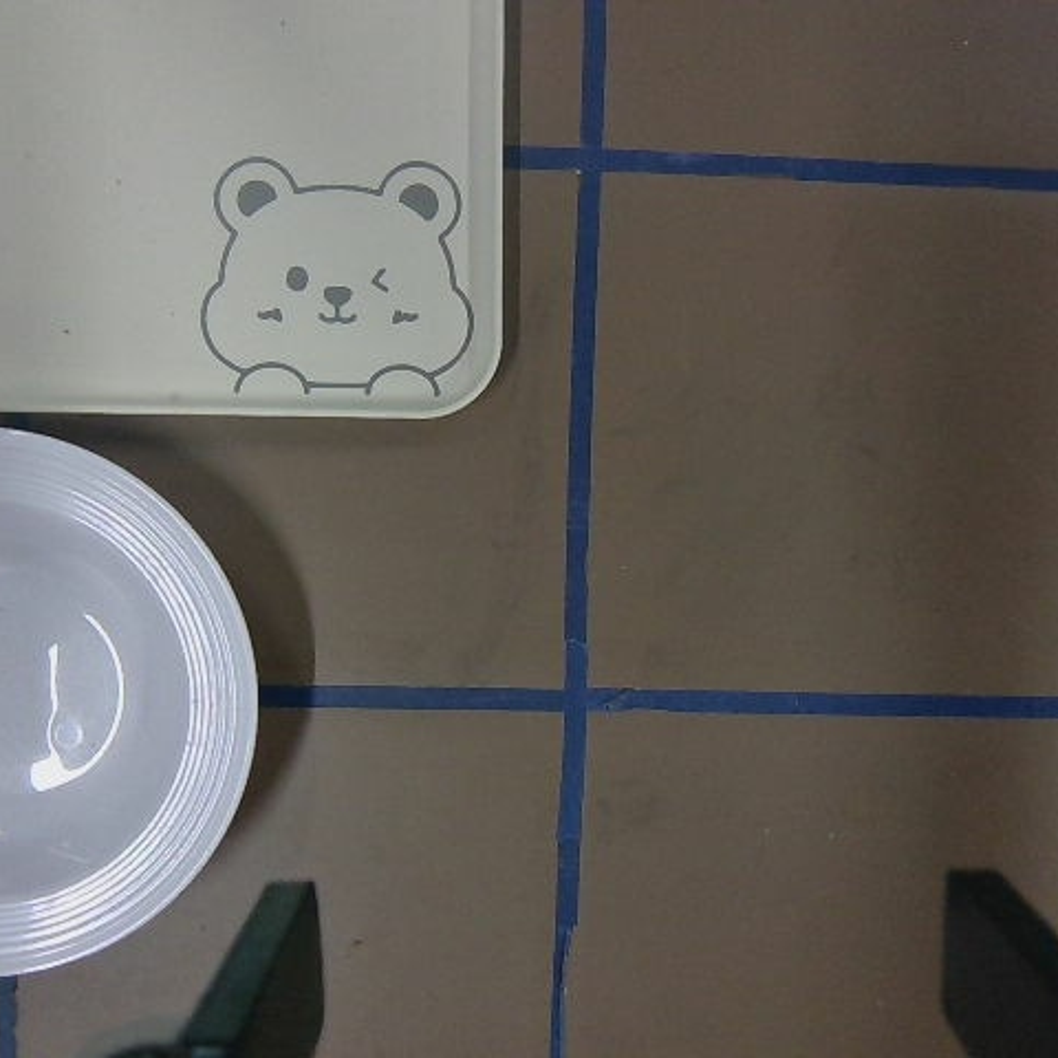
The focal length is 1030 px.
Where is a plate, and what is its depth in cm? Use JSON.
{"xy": [27, 708], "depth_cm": 44.1}
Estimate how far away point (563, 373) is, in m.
0.454
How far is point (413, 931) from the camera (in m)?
0.460
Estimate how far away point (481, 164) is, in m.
0.446
